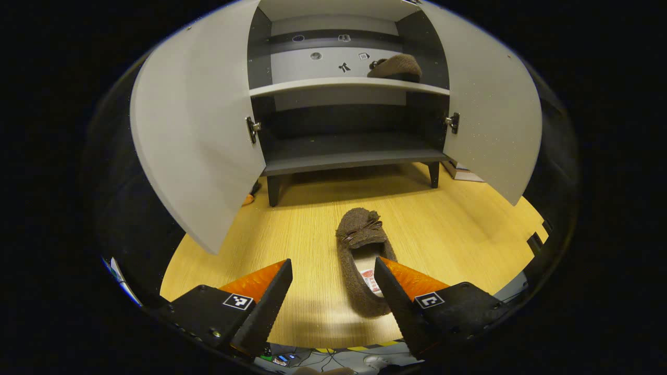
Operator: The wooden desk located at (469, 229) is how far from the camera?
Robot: about 28.5 centimetres
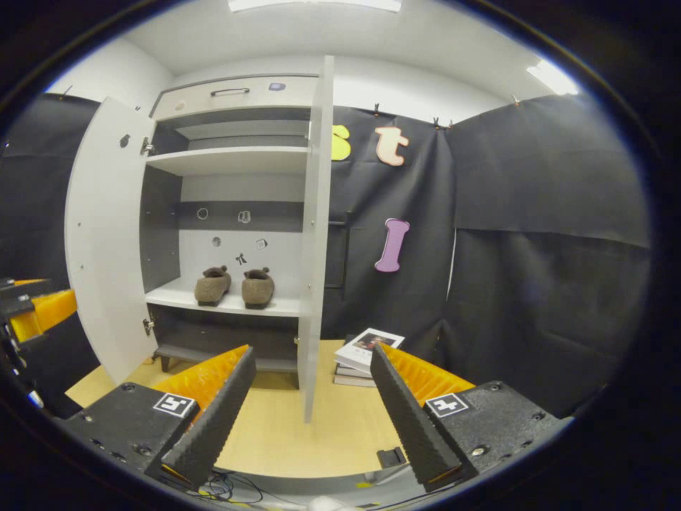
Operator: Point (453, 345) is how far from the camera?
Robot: about 109.8 centimetres
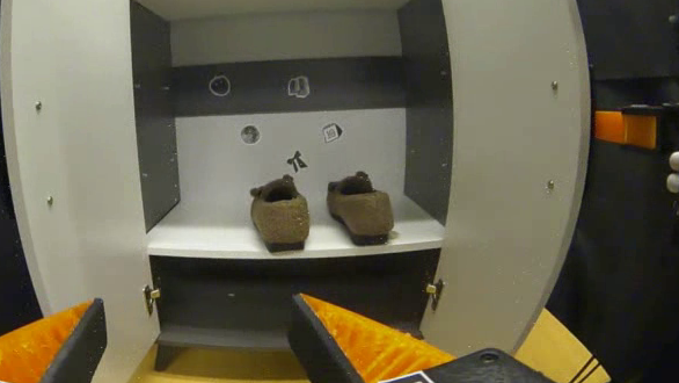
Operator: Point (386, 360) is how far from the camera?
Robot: about 11.2 centimetres
